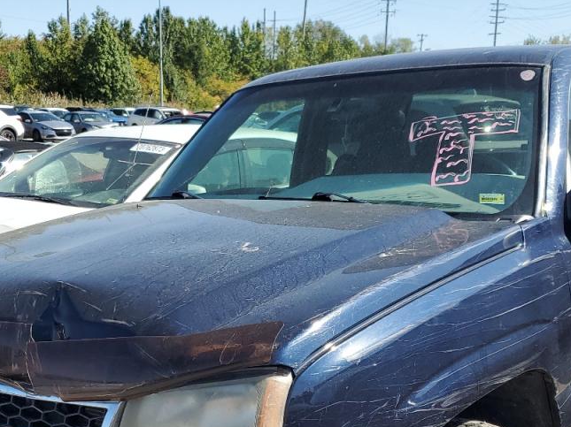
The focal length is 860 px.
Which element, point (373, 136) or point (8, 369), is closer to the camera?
point (8, 369)

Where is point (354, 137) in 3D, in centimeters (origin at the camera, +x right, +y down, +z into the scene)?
(26, -29, 334)

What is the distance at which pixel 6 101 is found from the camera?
54.8 meters

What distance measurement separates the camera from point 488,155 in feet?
9.76

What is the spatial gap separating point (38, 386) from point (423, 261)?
1.02 meters

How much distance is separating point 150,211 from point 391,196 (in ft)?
2.82

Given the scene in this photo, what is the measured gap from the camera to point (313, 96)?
11.8ft

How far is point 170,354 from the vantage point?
1821 millimetres

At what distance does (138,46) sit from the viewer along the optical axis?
80.6 meters

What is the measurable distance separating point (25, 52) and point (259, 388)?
6741 cm

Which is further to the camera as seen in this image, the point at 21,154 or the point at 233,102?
the point at 21,154

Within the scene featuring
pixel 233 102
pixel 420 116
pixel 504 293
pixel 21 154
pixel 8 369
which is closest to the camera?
pixel 8 369

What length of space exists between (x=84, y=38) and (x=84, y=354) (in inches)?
2519

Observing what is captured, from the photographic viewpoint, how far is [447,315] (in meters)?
2.15

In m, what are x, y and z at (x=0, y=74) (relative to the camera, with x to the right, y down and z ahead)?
(-21.01, -10.17, 64.86)

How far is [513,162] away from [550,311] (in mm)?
592

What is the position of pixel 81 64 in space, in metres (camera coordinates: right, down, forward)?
(-14.19, -10.24, 61.12)

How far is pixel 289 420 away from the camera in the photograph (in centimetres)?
178

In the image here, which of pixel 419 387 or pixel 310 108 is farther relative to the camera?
pixel 310 108

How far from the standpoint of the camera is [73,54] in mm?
62273

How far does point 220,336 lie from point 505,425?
120cm

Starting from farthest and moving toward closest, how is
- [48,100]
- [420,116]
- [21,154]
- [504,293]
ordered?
1. [48,100]
2. [21,154]
3. [420,116]
4. [504,293]

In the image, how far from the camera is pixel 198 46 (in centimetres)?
7376
